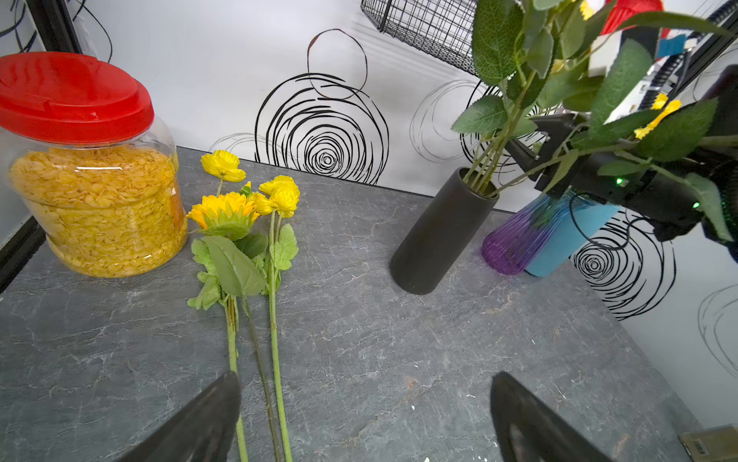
In the photo, does the black vase appear to the left of the hand? Return a boolean.
false
Which way should the end effector shift to line up with the fuzzy green stem located at (273, 270), left or right? Answer in a sentence.
Aligning the TCP with the fuzzy green stem located at (273, 270) requires a shift to the left.
Can you tell how far the black vase is from the camera? Answer in a sentence.
The camera is separated from the black vase by 36.1 cm.
What's the forward offset of the fuzzy green stem located at (273, 270) from the fingertips along the tool axis? Answer in a sentence.
Depth-wise, along the approach, the fuzzy green stem located at (273, 270) lies in front of the fingers by 25.6 cm.
